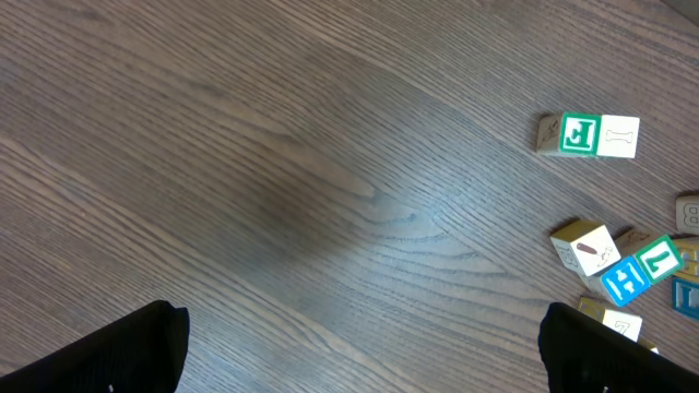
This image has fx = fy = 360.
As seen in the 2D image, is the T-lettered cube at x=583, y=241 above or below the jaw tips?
The T-lettered cube at x=583, y=241 appears above the jaw tips in the 2D image.
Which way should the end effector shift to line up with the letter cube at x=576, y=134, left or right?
The side of the gripper that the letter cube at x=576, y=134 is on is the right.
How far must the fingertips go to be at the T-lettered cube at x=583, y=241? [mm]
The T-lettered cube at x=583, y=241 sits 250 millimetres from the gripper's fingertips.
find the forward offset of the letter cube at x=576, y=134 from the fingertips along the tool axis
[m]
The forward distance from the fingertips along the gripper's axis to the letter cube at x=576, y=134 is 0.19 metres.
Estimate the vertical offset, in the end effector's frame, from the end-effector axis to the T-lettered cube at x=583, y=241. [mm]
The gripper's vertical error to the T-lettered cube at x=583, y=241, expressed in its own frame, is 77 millimetres down.
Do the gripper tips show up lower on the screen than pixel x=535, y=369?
No.
